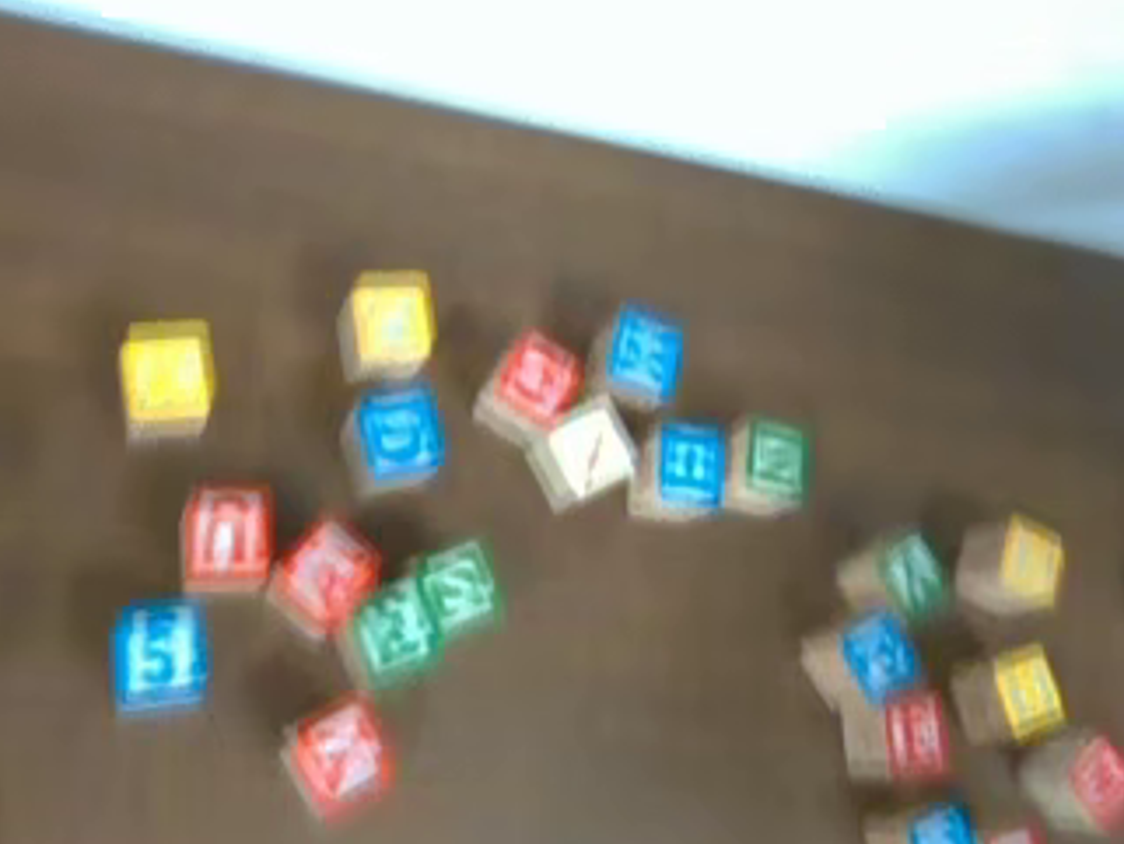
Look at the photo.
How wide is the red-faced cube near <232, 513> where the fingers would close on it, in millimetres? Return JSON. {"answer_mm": 32}
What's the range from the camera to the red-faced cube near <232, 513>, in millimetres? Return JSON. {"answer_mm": 429}
